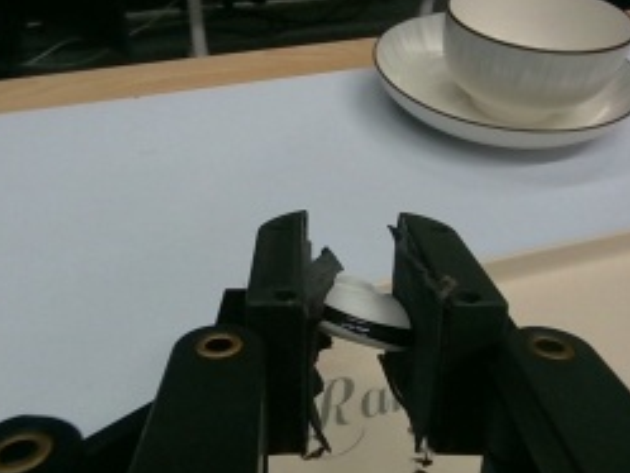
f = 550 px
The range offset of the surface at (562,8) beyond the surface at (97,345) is 0.143 m.
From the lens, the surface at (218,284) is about 0.268 m away.
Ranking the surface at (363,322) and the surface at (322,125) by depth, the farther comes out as the surface at (322,125).
